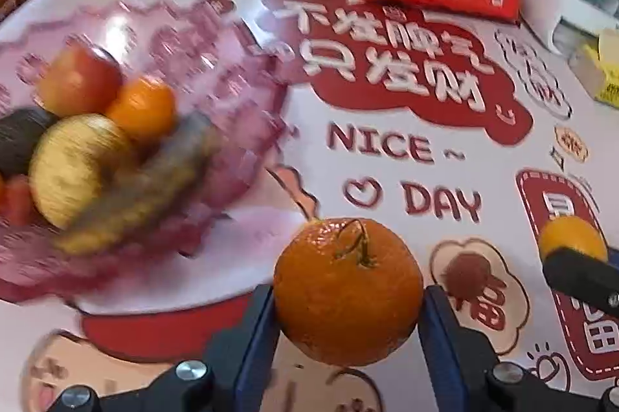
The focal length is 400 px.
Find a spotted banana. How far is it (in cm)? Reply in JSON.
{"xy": [138, 191], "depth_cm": 18.3}
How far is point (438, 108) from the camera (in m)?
0.389
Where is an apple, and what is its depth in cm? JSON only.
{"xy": [81, 79], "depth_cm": 22.8}
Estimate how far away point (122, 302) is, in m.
0.203
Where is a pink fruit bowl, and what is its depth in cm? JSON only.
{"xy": [215, 68], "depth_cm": 28.5}
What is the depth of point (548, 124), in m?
0.428
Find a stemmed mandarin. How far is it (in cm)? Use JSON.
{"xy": [347, 289], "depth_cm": 9.9}
